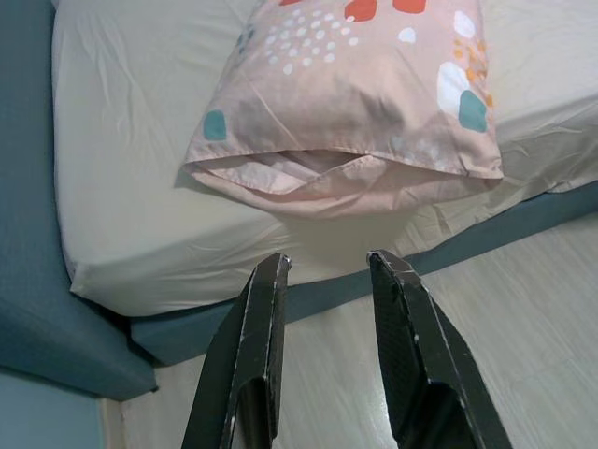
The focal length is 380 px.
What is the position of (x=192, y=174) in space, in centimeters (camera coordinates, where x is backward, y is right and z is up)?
(-54.5, -16.2, 6.9)

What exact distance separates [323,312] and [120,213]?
512mm

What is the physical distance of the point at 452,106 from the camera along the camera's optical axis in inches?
18.15

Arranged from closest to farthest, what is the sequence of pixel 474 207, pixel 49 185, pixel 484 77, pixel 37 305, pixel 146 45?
1. pixel 37 305
2. pixel 484 77
3. pixel 49 185
4. pixel 474 207
5. pixel 146 45

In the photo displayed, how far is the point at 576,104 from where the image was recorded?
0.592 meters

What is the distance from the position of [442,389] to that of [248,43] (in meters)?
0.584

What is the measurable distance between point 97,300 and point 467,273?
2.684 feet

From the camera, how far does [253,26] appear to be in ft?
1.889

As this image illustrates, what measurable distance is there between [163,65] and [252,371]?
808 millimetres

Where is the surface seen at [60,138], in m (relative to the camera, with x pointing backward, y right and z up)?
(-0.641, -0.422, 0.143)

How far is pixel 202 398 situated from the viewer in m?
0.065

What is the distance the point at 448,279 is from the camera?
0.932m

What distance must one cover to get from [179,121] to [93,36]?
14.17 inches

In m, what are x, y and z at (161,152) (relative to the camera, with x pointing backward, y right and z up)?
(-0.614, -0.236, 0.115)

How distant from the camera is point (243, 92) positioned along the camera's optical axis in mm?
507

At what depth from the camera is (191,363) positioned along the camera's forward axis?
0.830 meters

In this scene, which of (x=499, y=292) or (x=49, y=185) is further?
(x=499, y=292)

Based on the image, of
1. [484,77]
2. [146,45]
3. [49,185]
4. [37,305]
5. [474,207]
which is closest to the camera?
[37,305]

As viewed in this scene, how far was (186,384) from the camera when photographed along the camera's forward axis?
80.7 cm

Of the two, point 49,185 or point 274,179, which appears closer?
point 274,179

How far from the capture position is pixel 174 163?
1.966 feet

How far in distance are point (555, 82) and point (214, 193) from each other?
574 mm

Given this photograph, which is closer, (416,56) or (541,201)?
(416,56)
